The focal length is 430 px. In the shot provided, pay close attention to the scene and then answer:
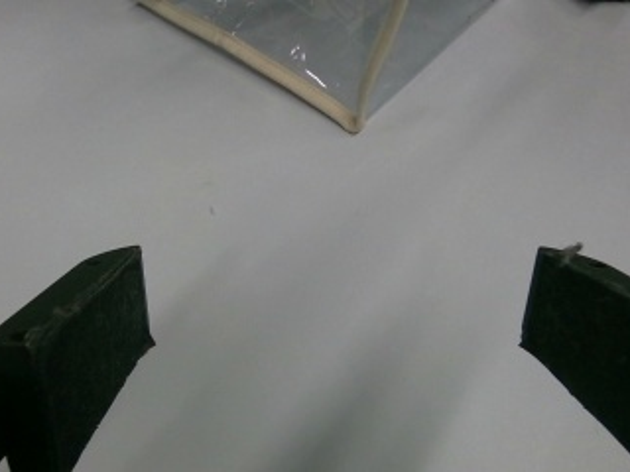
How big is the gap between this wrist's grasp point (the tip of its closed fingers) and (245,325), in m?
0.09

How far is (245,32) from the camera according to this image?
297 millimetres

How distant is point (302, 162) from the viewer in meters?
0.24

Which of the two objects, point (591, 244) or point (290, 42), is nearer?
point (591, 244)

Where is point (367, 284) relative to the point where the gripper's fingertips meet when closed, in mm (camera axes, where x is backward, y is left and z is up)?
(-93, -20, -16)

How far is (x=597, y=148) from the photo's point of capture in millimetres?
267

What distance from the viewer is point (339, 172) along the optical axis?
0.790 feet

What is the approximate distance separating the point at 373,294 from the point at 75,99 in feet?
0.70

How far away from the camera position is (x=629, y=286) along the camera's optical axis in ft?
0.25

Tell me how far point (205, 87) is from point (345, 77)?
0.298ft

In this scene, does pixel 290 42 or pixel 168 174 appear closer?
pixel 168 174

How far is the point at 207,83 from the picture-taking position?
27.0cm

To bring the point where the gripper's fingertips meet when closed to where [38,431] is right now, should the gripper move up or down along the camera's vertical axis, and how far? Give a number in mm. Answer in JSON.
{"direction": "down", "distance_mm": 22}

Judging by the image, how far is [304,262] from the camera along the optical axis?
0.21 meters

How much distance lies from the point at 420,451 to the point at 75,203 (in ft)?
0.66

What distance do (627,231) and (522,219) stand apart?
0.06 metres

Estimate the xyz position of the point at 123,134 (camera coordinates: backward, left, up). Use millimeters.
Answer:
(-243, 112, 59)

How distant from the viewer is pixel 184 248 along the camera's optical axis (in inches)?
8.20

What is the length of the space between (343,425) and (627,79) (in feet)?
1.00

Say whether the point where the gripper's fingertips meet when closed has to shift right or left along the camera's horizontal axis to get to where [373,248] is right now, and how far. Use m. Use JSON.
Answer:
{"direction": "right", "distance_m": 0.024}

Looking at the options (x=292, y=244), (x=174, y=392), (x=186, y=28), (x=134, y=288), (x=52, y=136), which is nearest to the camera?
(x=134, y=288)

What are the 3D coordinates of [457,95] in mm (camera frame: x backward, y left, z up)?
(-282, -93, 92)

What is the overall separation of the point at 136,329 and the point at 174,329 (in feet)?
0.35

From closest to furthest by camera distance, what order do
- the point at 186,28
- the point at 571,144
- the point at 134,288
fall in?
the point at 134,288
the point at 571,144
the point at 186,28

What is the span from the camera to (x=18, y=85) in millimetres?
257

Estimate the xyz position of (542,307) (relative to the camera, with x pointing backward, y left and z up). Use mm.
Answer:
(-90, -47, -15)

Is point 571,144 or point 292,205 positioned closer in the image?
point 292,205
